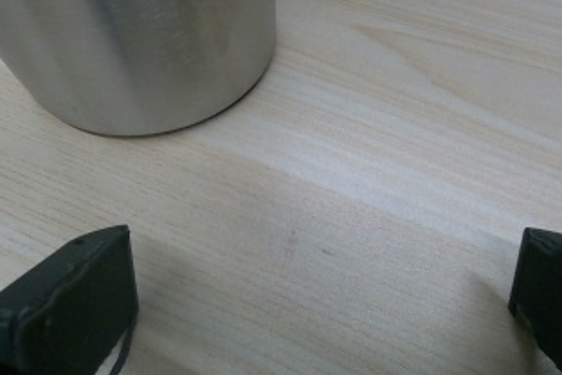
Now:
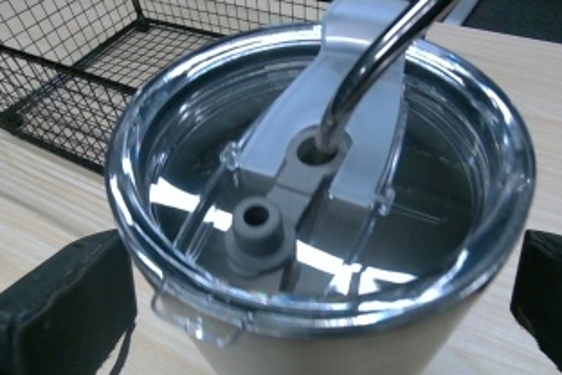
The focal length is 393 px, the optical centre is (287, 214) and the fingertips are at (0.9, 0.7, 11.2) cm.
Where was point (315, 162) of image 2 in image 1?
out of view
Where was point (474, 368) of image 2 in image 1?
[388, 46]
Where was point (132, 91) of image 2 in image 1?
out of view
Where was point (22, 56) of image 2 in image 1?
out of view
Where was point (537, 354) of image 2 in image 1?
[480, 30]
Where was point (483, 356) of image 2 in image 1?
[403, 33]
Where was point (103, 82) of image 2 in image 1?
out of view
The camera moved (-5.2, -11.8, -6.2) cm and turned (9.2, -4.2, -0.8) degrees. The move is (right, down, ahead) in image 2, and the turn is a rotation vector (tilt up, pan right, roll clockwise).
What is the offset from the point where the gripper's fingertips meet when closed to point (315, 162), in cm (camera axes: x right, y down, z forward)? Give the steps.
Same point in image 1: out of view, so can't triangulate
Depth by eye ≈ 9.5 cm
Right of the camera = (x − centre x) × depth / focal length = (315 − 287) × 9.5 / 393 = 0.7 cm
Down from the camera = (y − centre y) × depth / focal length = (162 − 214) × 9.5 / 393 = -1.3 cm
From the fingertips = (right, down, depth) − fingertips = (0.7, -1.3, 9.5) − (0.9, 0.7, 11.2) = (-0.2, -2.0, -1.7) cm
Would closing now pinch that exact spot? no
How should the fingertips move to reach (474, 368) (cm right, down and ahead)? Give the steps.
Same point in image 1: (388, 46)
Lens distortion: small
With the camera's turn undone = (388, 46) rotated by (-9.2, 4.2, 0.8) degrees = (415, 115)
Disparity in y = 115 − 368 = -253 px
Pixels from centre = 115 − 214 = -99 px
Depth = (focal length × move down − pixels from centre × move ahead) / disparity = (393 × (-11.8) − (-99) × (-6.2)) / (-253) = (-4637.4 − 613.8) / (-253) = -5251.2 / (-253) = 20.8 cm
Right of the camera ≈ 10.0 cm
Down from the camera ≈ 8.3 cm
From the fingertips = (right, down, depth) − fingertips = (10.0, 8.3, 20.8) − (0.9, 0.7, 11.2) = (9.1, 7.6, 9.6) cm
Would closing now pinch that exact spot? no
